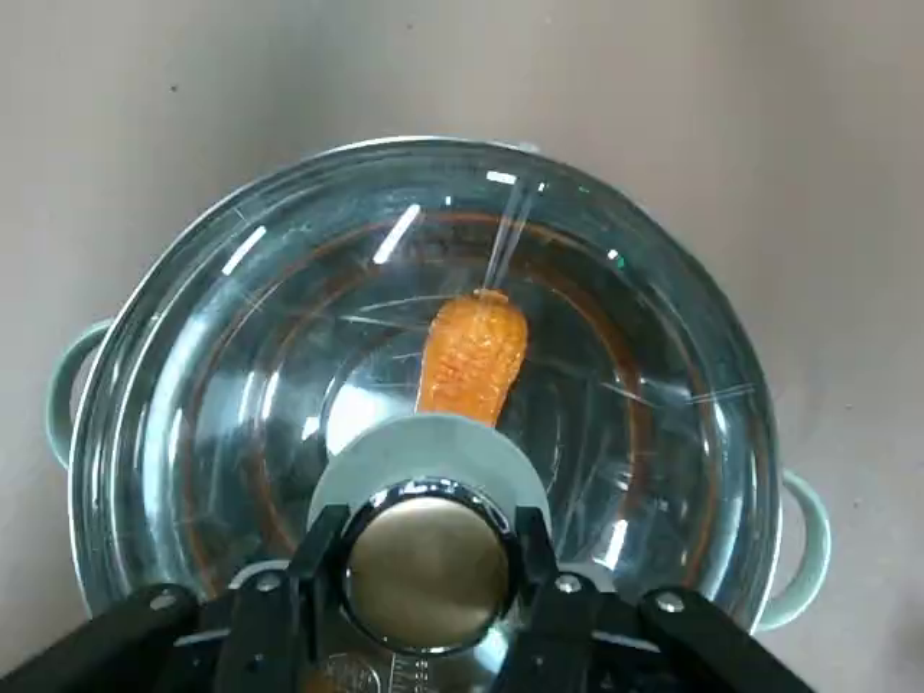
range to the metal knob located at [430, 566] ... 12.5 centimeters
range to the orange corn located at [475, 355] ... 23.6 centimeters
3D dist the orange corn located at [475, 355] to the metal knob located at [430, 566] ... 12.2 centimeters
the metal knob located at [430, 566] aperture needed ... 3.5 centimeters
